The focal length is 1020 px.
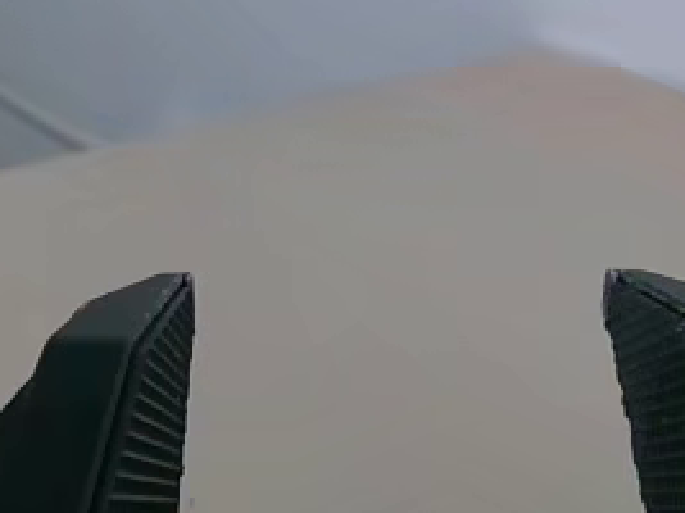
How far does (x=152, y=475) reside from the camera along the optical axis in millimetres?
77

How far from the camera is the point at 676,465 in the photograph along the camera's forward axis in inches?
3.48

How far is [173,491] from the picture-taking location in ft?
0.28

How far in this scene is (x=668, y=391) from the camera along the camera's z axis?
0.297 ft

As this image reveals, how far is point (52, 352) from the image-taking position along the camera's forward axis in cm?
7.9

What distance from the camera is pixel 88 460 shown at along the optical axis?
68 millimetres

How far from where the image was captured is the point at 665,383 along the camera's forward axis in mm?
91
